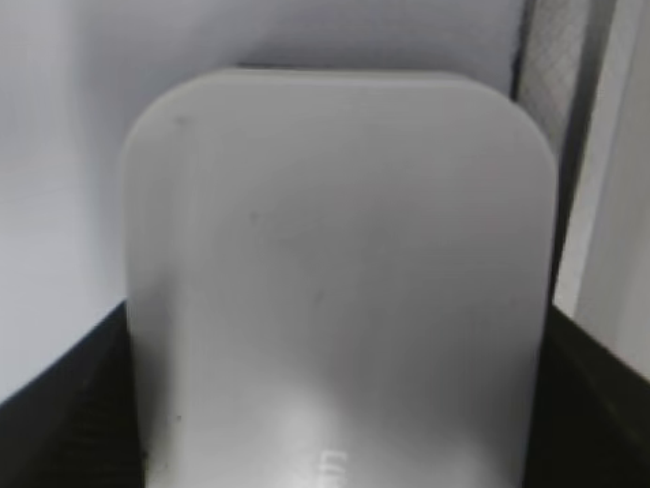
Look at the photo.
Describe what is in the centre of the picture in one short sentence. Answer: It is a smooth, grey-white object with rounded corners, though exactly what it is can't be told.
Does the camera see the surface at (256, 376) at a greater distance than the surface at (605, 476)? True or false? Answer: True.
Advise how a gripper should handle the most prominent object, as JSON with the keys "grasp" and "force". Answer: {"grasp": "close the jaws on its left and right sides", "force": "gentle at first, since its material and stiffness are unclear"}
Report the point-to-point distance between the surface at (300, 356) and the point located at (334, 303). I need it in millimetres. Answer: 10 millimeters.
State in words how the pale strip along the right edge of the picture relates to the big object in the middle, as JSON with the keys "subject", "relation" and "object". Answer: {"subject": "pale strip", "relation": "to the right of", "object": "big object in the middle"}
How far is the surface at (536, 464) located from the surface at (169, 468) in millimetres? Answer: 57 millimeters.
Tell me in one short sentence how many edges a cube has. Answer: A cube has twelve edges.
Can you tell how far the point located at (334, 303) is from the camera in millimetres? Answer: 104 millimeters.
